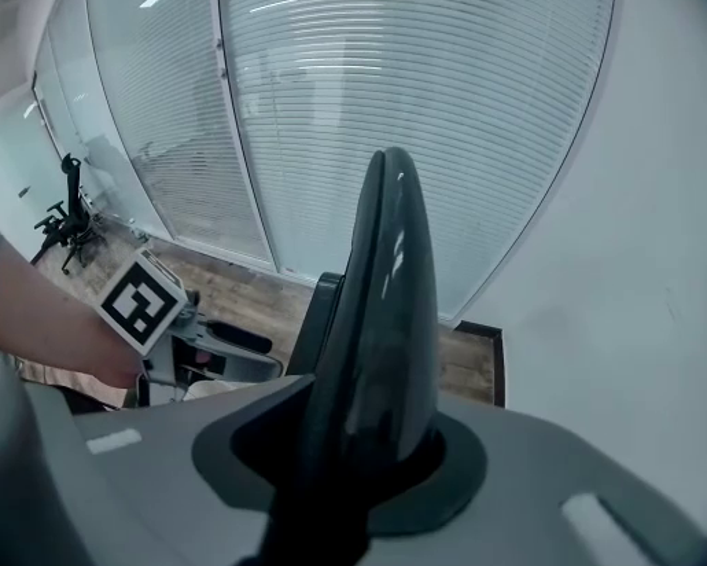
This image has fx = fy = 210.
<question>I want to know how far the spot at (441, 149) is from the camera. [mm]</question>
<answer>Around 541 millimeters.</answer>
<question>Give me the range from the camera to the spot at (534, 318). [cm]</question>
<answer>Depth: 78.9 centimeters.</answer>
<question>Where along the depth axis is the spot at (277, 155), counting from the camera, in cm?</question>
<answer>70.9 centimeters.</answer>
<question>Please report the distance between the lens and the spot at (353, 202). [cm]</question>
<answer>I'd estimate 78.4 centimeters.</answer>
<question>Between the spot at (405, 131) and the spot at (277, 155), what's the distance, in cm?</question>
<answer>That's roughly 49.2 centimeters.</answer>
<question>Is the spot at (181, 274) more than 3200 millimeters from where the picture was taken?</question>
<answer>Nope</answer>
